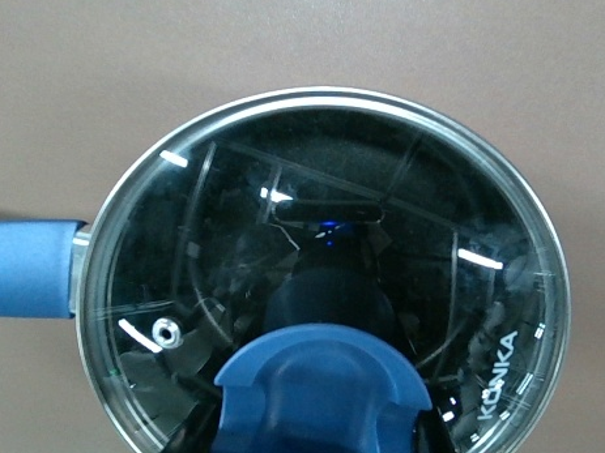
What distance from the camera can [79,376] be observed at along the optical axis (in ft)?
0.960

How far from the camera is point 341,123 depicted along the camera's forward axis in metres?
0.170

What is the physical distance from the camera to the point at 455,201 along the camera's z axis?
0.582ft

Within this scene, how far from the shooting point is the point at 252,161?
0.179m

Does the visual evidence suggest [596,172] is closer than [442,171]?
No

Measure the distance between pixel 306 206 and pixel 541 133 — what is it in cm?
13.3

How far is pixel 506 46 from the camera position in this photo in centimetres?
22.9

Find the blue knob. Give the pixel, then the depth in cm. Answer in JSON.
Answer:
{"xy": [319, 422], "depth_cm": 14.1}

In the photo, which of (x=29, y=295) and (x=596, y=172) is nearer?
(x=29, y=295)

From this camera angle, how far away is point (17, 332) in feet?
0.943

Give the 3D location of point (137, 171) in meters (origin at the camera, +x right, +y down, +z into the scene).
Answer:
(-0.053, -0.018, 0.171)

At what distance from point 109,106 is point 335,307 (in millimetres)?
167

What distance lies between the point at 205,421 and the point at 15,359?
0.645 ft

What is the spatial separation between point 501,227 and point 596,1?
13.0 centimetres

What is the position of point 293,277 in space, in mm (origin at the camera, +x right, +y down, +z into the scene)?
(-3, 17, 171)

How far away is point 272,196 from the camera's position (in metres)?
0.184

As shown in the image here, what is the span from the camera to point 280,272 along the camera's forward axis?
18.8 centimetres

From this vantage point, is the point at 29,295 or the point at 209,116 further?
the point at 29,295
